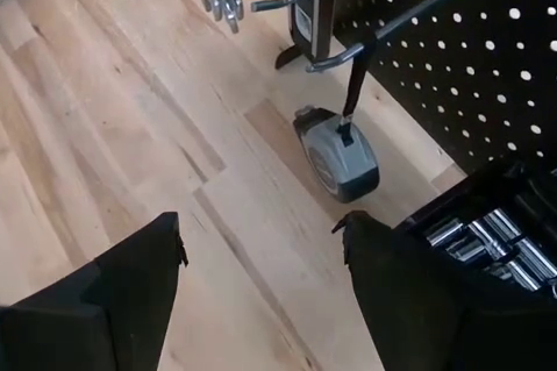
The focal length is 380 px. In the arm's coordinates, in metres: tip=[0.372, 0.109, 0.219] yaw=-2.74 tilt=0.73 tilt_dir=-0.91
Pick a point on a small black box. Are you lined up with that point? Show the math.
Small black box: pixel (502, 237)
Going straight down, the gripper lands at: (303, 272)
Offset right in the picture ≈ 0.132 m
Offset up in the picture ≈ 0.016 m
Picture right, in the arm's axes = (cos(yaw), sin(yaw)) = (cos(-2.74), sin(-2.74)) = (-0.920, -0.391)
Picture up, in the arm's axes = (-sin(yaw), cos(yaw)) = (0.391, -0.920)
Move = offset right × picture right + offset up × picture up = 0.132 × (-0.920, -0.391) + 0.016 × (0.391, -0.920) = (-0.115, -0.066) m
Target = tip + move = (0.372, 0.109) + (-0.115, -0.066) = (0.257, 0.043) m
Length of the move = √((-0.115)² + (-0.066)²) = 0.133 m
Lined up (within 0.02 m)? 0.133 ≥ 0.02, so no
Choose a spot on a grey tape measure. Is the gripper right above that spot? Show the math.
Grey tape measure: pixel (340, 156)
Going straight down, the gripper lands at: (303, 272)
Offset right in the picture ≈ 0.030 m
Offset up in the picture ≈ 0.061 m
Picture right, in the arm's axes = (cos(yaw), sin(yaw)) = (cos(-2.74), sin(-2.74)) = (-0.920, -0.391)
Picture up, in the arm's axes = (-sin(yaw), cos(yaw)) = (0.391, -0.920)
Move = offset right × picture right + offset up × picture up = 0.030 × (-0.920, -0.391) + 0.061 × (0.391, -0.920) = (-0.004, -0.068) m
Target = tip + move = (0.372, 0.109) + (-0.004, -0.068) = (0.368, 0.041) m
Length of the move = √((-0.004)² + (-0.068)²) = 0.068 m
Lined up (within 0.02 m)? 0.068 ≥ 0.02, so no
